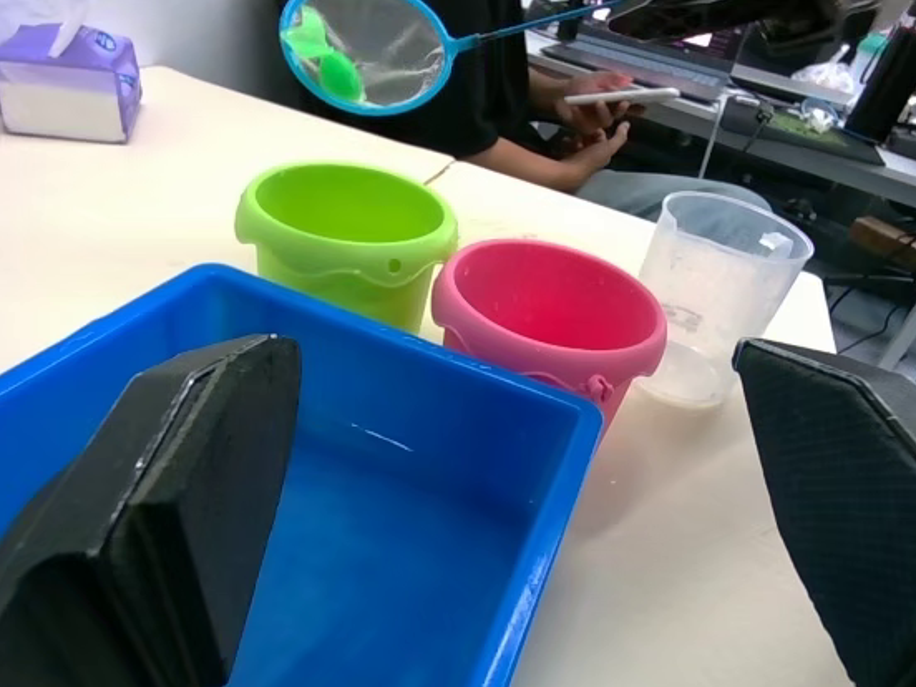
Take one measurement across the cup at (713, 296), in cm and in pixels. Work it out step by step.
Actual size ≈ 14.6 cm
Edges: (675, 407), (746, 203)
Size in the image = √((746 - 675)² + (407 - 203)²) = 216 px
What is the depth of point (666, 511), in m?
0.34
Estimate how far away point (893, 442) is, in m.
0.07
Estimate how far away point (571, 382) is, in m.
0.29
